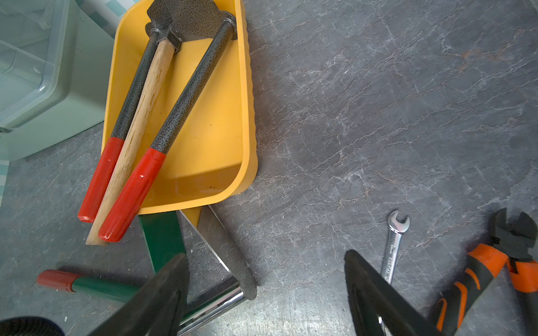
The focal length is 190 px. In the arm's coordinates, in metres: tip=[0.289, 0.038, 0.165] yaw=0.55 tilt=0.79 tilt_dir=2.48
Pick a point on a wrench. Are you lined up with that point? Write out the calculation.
Wrench: pixel (394, 242)
Where the gripper would land if it went straight down: (306, 239)
Offset right in the picture ≈ 0.096 m
Offset up in the picture ≈ 0.001 m
Picture right, in the arm's axes = (cos(yaw), sin(yaw)) = (cos(0.55), sin(0.55)) = (0.853, 0.523)
Picture up, in the arm's axes = (-sin(yaw), cos(yaw)) = (-0.523, 0.853)
Move = offset right × picture right + offset up × picture up = 0.096 × (0.853, 0.523) + 0.001 × (-0.523, 0.853) = (0.081, 0.051) m
New position = tip + move = (0.289, 0.038) + (0.081, 0.051) = (0.370, 0.089) m
Length of the move = √(0.081² + 0.051²) = 0.096 m
Lined up (within 0.02 m)? 0.096 ≥ 0.02, so no
